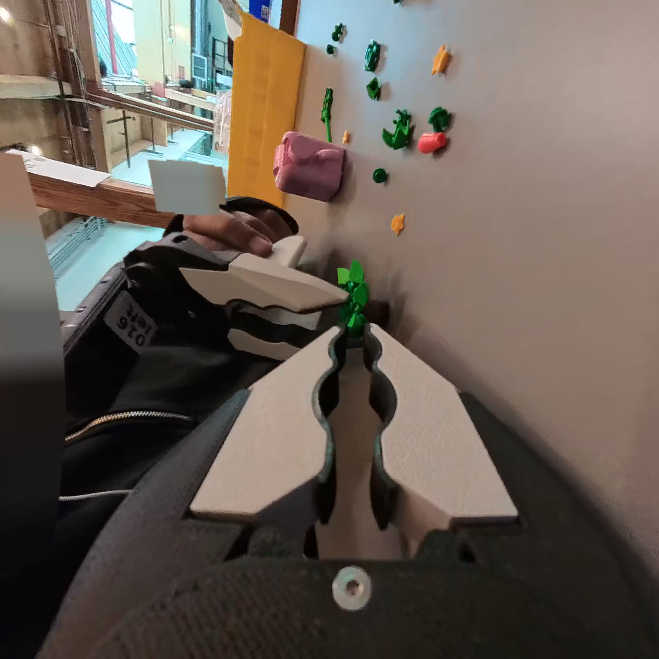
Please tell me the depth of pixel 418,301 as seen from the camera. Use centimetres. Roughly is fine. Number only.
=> 15
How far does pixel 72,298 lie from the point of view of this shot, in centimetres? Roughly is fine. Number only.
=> 402
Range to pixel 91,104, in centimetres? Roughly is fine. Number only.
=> 534
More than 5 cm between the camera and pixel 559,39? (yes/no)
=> Yes.
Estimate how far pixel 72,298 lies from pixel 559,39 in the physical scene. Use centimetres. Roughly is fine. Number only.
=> 487
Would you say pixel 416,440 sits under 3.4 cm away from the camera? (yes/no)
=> No.
